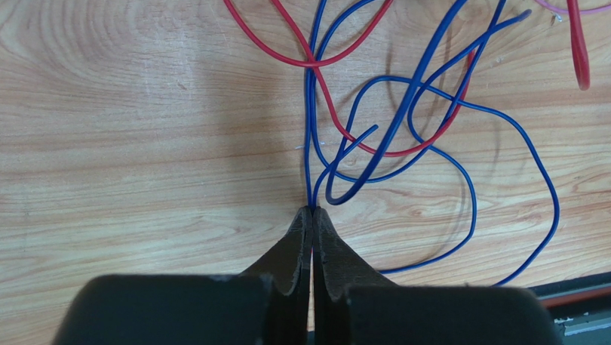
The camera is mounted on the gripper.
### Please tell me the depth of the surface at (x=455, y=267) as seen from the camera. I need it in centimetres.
18.5 centimetres

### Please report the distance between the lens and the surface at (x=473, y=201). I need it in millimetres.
161 millimetres

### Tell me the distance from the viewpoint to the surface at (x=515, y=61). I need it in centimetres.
13.4 centimetres

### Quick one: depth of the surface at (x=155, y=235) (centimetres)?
14.5 centimetres

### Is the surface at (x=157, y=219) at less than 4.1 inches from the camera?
no

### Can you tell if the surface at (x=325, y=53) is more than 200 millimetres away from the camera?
no

